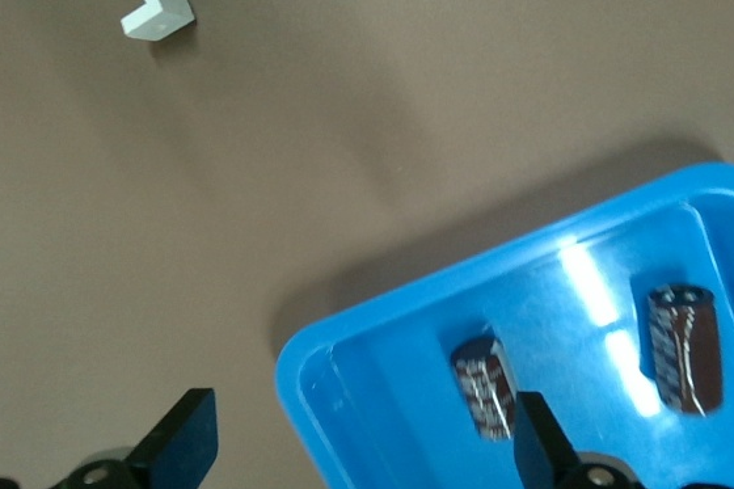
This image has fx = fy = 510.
> For an observer opposite the camera and looking at it, does the white curved bracket appear to the left of the dark brown capacitor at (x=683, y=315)?
A: no B: yes
A
> Would pushing the dark brown capacitor away from the white curved bracket send it rightward in this image?
A: no B: yes
B
